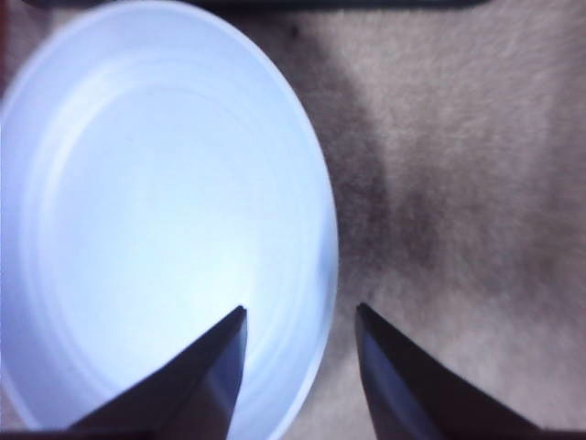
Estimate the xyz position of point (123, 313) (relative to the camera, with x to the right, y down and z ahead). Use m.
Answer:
(-0.085, 0.045, 0.199)

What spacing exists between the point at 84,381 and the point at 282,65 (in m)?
0.173

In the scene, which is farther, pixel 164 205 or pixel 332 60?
pixel 164 205

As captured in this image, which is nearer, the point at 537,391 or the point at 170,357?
the point at 537,391

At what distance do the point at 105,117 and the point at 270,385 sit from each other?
0.148 meters

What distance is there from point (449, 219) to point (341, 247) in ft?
0.130

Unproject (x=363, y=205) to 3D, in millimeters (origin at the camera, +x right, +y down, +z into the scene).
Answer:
(23, -5, 152)

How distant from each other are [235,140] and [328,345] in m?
0.091

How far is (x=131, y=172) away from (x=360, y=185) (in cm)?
11.3

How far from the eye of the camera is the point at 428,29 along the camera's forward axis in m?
0.142

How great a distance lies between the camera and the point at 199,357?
89 mm

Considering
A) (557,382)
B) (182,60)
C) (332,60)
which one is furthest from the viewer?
(182,60)

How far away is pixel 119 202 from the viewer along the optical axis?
0.661ft

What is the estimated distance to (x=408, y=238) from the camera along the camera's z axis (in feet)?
0.475

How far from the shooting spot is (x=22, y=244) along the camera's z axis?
21.3cm

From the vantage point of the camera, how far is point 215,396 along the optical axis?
8.9 cm

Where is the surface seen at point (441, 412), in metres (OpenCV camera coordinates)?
(0.024, 0.033, 0.070)

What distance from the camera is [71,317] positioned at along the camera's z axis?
0.692 feet

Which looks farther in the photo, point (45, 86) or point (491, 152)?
point (45, 86)

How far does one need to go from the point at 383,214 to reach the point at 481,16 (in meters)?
0.072

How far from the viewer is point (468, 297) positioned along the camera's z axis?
137 millimetres

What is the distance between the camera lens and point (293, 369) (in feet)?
0.511

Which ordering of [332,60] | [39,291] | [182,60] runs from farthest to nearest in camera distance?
[39,291], [182,60], [332,60]
